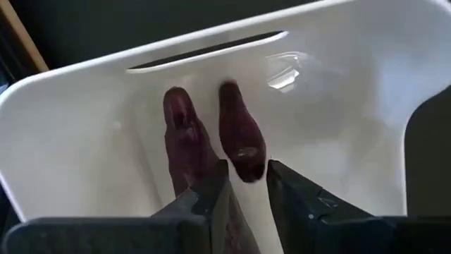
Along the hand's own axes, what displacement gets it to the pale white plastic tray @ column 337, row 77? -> 6.1 centimetres to the right; 3.6 centimetres up; 5.4 centimetres forward
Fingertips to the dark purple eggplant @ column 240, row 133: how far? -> about 2.0 centimetres
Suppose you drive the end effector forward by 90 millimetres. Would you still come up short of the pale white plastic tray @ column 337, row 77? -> no
